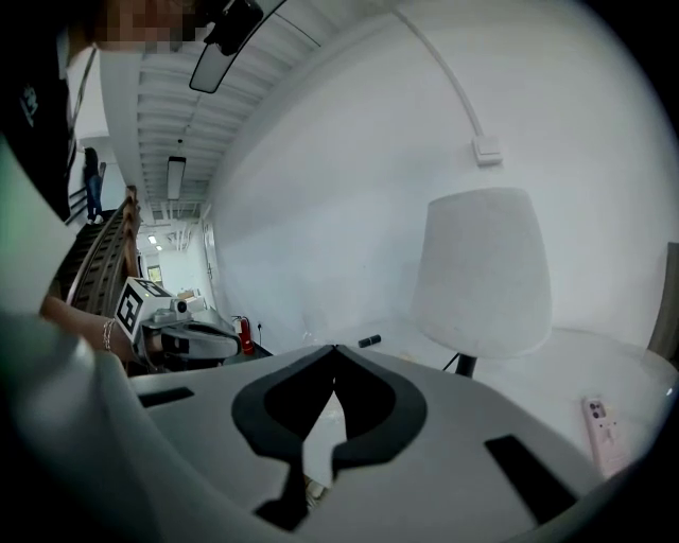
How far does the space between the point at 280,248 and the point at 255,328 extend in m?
1.213

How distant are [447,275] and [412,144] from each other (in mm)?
614

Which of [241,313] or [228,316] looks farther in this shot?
[228,316]

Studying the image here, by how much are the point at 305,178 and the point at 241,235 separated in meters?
1.132

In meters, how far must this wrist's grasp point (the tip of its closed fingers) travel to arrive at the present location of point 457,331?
0.150

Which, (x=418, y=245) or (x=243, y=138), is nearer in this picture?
(x=418, y=245)

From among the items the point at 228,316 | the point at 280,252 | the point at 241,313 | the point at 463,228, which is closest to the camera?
the point at 463,228

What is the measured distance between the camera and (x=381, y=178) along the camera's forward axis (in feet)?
2.002

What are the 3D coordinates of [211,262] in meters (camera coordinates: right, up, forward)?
(-2.661, 0.154, 2.829)

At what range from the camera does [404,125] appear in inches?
19.58

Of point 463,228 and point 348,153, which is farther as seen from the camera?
point 348,153

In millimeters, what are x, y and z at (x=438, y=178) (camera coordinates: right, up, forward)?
(360, 331, 483)

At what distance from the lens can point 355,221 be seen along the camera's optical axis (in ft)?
2.360

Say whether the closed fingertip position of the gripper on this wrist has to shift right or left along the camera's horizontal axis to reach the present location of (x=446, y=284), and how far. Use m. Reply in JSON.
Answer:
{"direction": "right", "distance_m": 0.140}

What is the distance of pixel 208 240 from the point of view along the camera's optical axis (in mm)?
2787

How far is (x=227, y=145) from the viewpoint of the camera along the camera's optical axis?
1747 millimetres

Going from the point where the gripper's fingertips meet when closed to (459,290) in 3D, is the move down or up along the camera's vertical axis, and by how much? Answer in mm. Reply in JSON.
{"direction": "up", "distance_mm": 30}

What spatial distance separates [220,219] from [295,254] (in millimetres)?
1963

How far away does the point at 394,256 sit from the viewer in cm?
64.1

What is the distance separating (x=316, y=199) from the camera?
2.759ft

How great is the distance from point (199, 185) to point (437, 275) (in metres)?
4.403

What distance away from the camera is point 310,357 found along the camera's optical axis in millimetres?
89

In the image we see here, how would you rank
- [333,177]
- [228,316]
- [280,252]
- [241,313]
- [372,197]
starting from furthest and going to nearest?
[228,316]
[241,313]
[280,252]
[333,177]
[372,197]

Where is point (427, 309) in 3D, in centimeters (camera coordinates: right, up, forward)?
(12.2, -5.5, 20.5)

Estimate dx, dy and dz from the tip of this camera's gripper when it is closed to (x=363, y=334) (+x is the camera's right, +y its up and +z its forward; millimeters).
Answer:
(97, -191, 470)

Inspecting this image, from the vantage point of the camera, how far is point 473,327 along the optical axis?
13.9 cm

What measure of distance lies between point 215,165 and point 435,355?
3.730 metres
